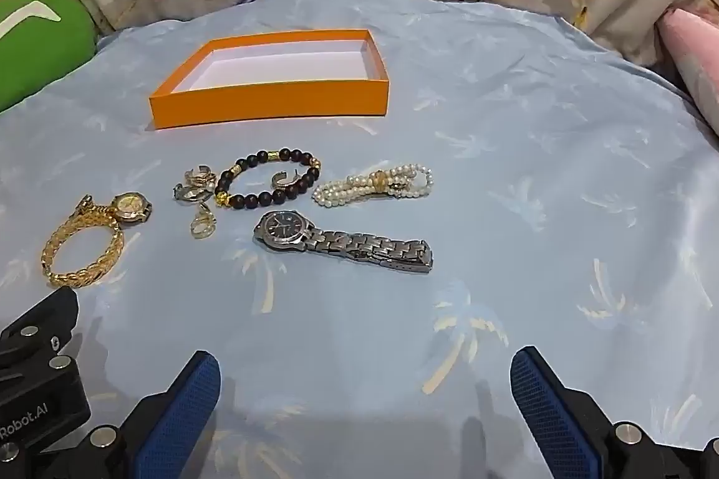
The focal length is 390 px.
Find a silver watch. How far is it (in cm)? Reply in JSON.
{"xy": [286, 230], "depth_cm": 19.5}
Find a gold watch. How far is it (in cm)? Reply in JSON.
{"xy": [130, 207], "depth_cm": 20.2}
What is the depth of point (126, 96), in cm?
36.4
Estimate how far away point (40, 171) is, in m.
0.252
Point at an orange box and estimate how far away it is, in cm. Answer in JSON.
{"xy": [317, 72], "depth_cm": 39.1}
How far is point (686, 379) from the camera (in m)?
0.134
